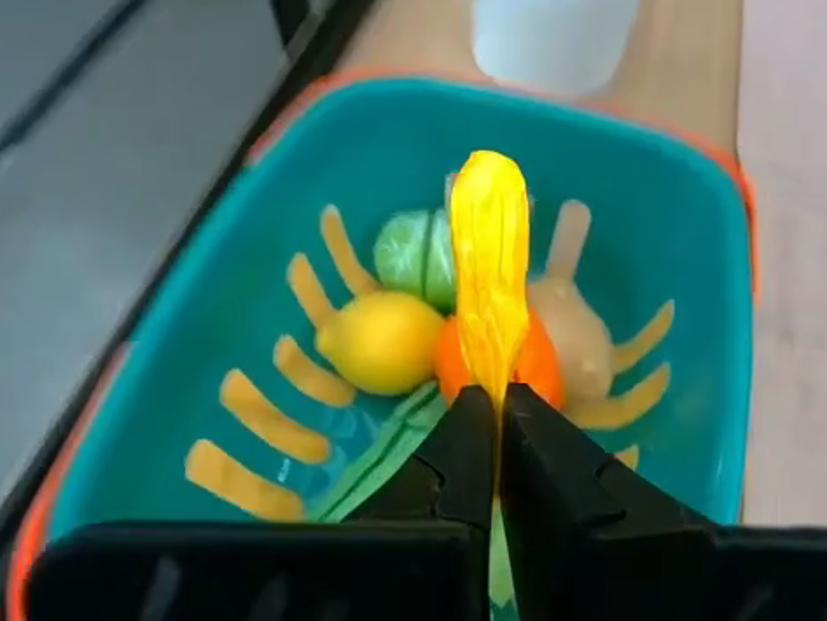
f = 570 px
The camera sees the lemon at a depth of 21.9cm.
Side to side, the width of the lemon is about 4.4cm.
